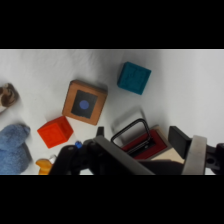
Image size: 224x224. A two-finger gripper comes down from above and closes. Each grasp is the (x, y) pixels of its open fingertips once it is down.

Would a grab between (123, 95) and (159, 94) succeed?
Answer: No

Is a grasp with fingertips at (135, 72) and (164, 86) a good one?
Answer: No

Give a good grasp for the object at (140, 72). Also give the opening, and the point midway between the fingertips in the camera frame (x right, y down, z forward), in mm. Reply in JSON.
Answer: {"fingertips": [[117, 72], [147, 84]], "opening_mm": 77, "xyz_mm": [47, -81, 282]}

